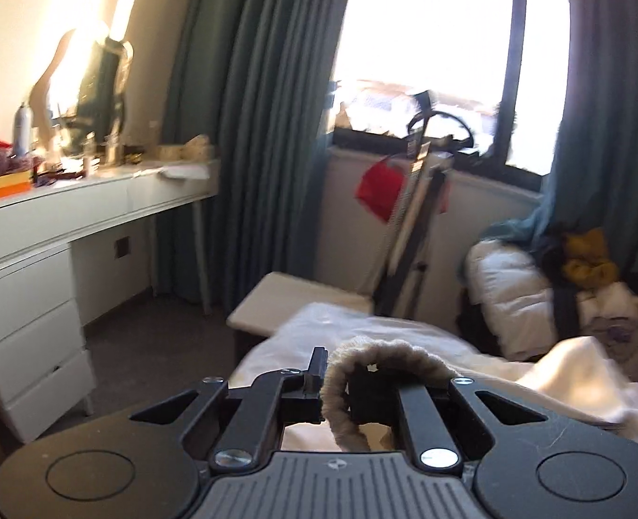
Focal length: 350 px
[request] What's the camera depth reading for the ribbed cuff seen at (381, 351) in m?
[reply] 0.09 metres
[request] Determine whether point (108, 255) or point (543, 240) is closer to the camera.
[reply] point (543, 240)
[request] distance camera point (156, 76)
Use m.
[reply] 1.46 metres
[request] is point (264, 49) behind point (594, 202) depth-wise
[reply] yes
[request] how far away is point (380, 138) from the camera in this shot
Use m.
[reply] 1.50 metres
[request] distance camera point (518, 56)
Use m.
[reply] 1.30 metres
